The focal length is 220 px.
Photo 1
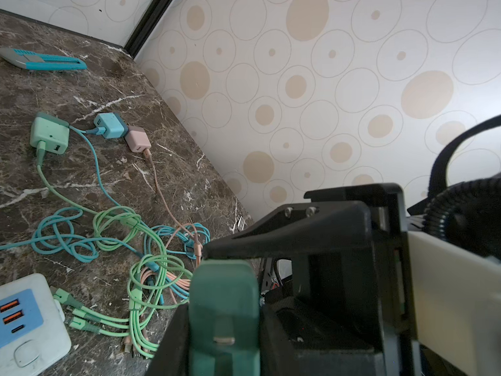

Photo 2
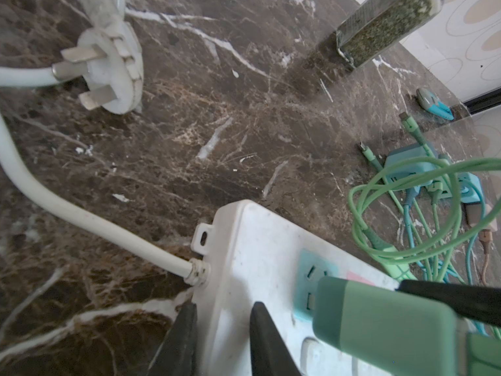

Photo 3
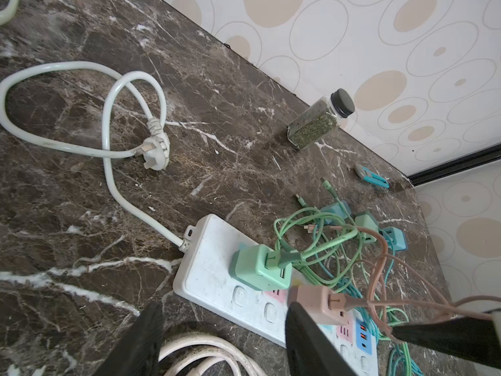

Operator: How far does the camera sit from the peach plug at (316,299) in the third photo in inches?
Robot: Relative to the camera, the peach plug at (316,299) in the third photo sits at a depth of 9.0 inches.
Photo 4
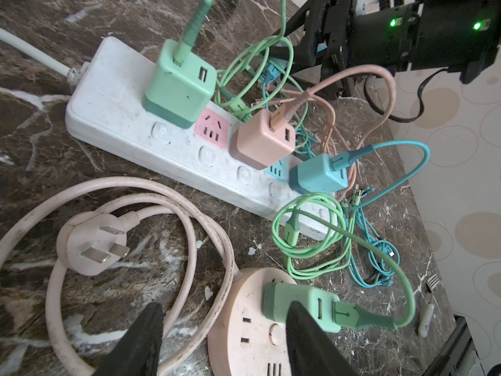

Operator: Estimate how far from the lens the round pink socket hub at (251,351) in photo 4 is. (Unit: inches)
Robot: The camera sees the round pink socket hub at (251,351) in photo 4 at a depth of 6.5 inches.
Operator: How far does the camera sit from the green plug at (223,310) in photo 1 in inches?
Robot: The picture puts the green plug at (223,310) in photo 1 at a depth of 3.0 inches.
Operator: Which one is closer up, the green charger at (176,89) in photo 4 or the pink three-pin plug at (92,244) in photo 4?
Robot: Of the green charger at (176,89) in photo 4 and the pink three-pin plug at (92,244) in photo 4, the lower depth value goes to the pink three-pin plug.
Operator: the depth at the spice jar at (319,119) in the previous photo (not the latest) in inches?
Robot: The picture puts the spice jar at (319,119) in the previous photo (not the latest) at a depth of 14.9 inches.
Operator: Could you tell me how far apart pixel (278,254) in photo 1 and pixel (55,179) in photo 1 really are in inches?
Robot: The 3D distance between pixel (278,254) in photo 1 and pixel (55,179) in photo 1 comes to 13.0 inches.
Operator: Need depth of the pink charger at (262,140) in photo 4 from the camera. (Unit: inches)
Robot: The range from the camera to the pink charger at (262,140) in photo 4 is 7.2 inches.
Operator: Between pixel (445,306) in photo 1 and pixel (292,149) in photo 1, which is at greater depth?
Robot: Comparing pixel (445,306) in photo 1 with pixel (292,149) in photo 1, the object at greater depth is pixel (292,149) in photo 1.
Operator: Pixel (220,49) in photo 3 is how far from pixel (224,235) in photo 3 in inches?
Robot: The vector from pixel (224,235) in photo 3 to pixel (220,49) in photo 3 has a length of 12.6 inches.
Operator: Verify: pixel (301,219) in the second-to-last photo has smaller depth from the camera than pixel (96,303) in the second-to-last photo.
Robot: no
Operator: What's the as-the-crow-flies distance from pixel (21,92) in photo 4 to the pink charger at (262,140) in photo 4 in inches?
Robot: Going straight from pixel (21,92) in photo 4 to the pink charger at (262,140) in photo 4 covers 6.9 inches.
